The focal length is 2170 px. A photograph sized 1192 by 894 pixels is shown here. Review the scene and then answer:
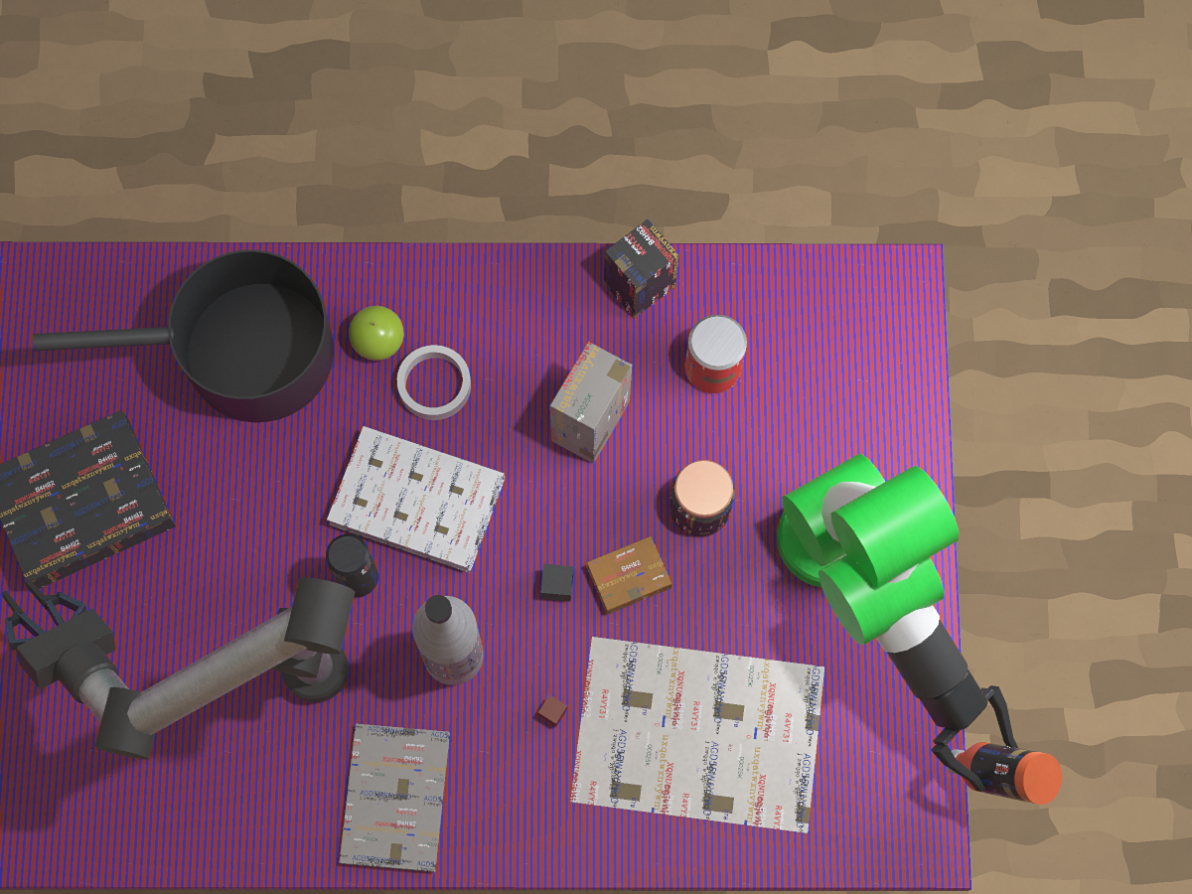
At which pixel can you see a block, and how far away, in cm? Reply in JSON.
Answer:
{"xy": [552, 710], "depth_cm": 270.9}

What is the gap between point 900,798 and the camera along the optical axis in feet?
8.885

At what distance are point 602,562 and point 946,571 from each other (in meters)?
0.442

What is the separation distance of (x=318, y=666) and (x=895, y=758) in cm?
73.3

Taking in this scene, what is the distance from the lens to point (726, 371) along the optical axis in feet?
9.048

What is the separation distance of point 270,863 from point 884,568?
859mm

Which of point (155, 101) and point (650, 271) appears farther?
point (155, 101)

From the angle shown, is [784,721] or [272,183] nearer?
[784,721]

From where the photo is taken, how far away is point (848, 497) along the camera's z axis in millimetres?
2530

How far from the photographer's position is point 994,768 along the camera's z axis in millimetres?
2551

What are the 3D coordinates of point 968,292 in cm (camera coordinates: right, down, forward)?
(64.1, -26.6, 373.9)

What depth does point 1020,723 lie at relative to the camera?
3.537m

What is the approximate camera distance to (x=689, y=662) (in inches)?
108.39

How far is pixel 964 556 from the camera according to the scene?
361.2 cm

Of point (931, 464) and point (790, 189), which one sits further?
point (790, 189)

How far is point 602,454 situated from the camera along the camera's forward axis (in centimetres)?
282.7

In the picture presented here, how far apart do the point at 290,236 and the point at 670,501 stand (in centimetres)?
123.0

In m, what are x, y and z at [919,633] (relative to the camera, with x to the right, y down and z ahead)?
(0.369, 0.213, 2.483)
